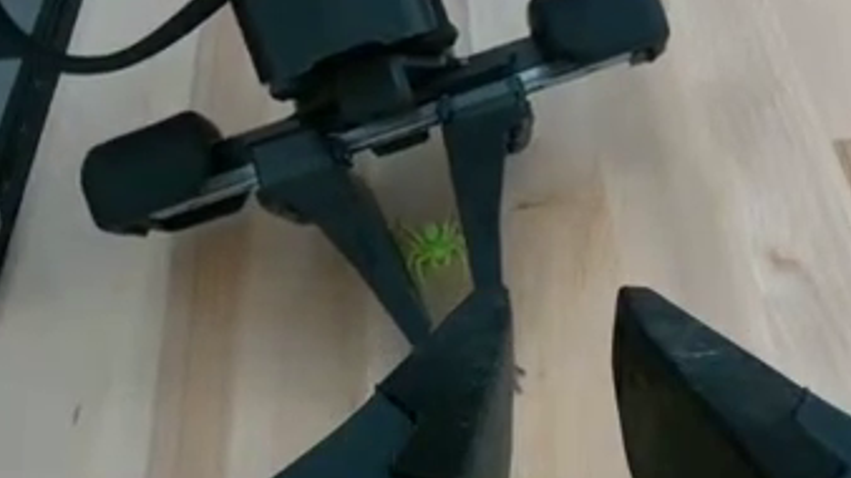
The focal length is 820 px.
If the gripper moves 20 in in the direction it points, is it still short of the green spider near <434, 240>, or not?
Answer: no
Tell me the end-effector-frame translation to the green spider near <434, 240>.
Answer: left 1.4 in, down 2.5 in and forward 7.0 in
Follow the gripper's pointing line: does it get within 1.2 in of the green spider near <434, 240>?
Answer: no
